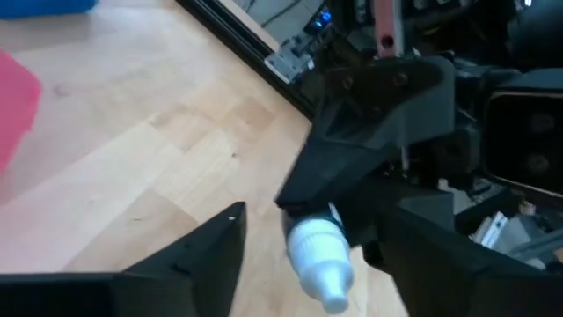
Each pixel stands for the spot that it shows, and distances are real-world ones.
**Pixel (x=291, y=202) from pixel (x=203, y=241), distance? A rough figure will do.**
The distance is about 32 millimetres.

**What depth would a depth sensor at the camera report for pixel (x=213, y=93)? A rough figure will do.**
339 millimetres or so.

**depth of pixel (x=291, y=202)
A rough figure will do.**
The depth is 94 millimetres.

